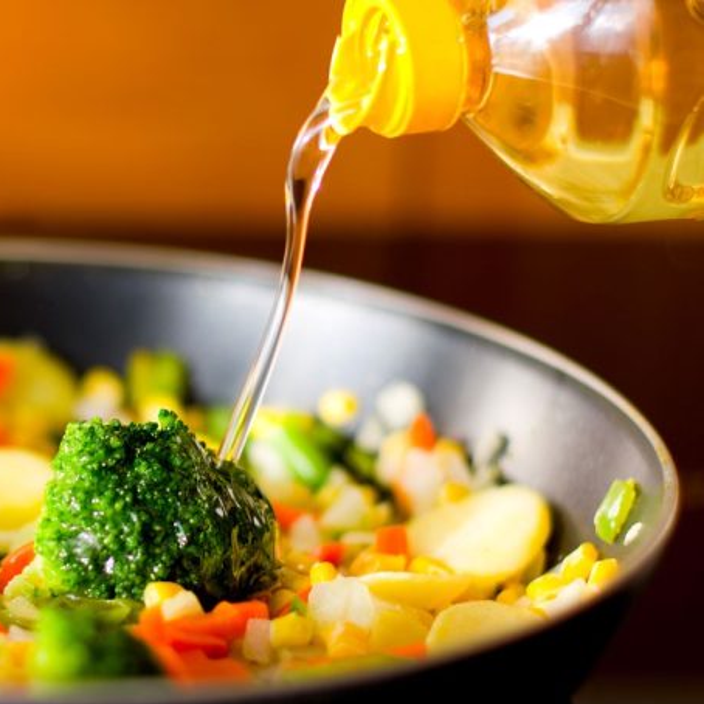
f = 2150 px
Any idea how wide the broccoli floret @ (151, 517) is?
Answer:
Roughly 4.7 cm.
